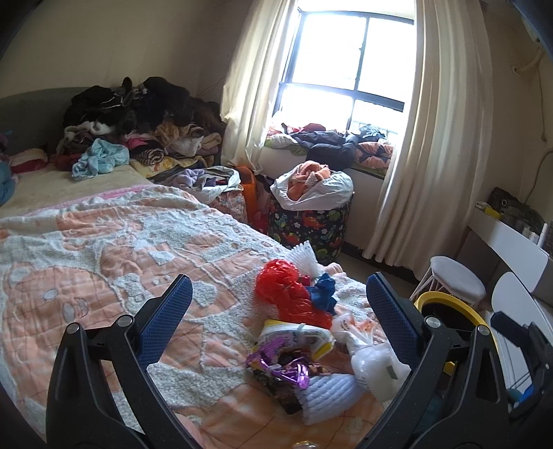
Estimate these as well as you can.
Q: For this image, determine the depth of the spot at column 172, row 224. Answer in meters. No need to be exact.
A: That's 0.5 m.
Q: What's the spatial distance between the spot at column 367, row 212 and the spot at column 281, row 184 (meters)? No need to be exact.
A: 0.7 m or so.
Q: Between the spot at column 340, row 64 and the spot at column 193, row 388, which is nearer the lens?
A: The closer one is the spot at column 193, row 388.
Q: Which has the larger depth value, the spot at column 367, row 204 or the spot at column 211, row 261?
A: I think the spot at column 367, row 204.
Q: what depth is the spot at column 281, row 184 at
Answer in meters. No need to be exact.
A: Maybe 1.3 m.
